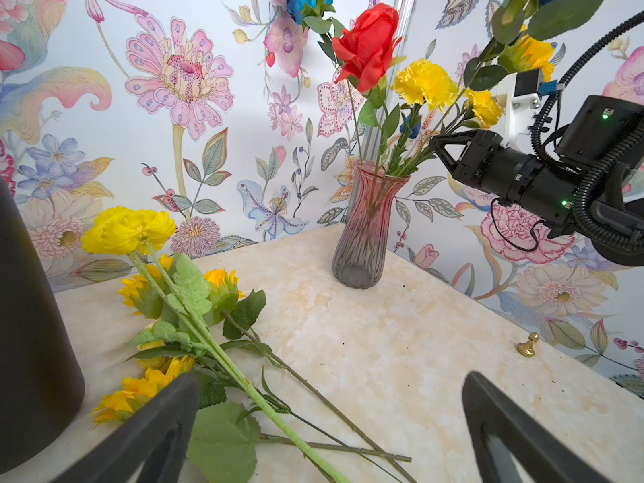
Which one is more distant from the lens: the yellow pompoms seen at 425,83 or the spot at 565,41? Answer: I'd go with the spot at 565,41.
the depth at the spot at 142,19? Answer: Roughly 34.9 cm.
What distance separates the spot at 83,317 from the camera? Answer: Close to 36.0 cm.
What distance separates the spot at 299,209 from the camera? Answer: Roughly 69.4 cm from the viewpoint.
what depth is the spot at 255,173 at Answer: 55.9 cm, roughly.
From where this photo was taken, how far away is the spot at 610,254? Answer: Looks like 25.2 cm.
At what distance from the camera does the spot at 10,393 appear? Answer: 20.8 cm from the camera.
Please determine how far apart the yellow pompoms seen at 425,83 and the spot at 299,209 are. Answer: I get 43.7 cm.
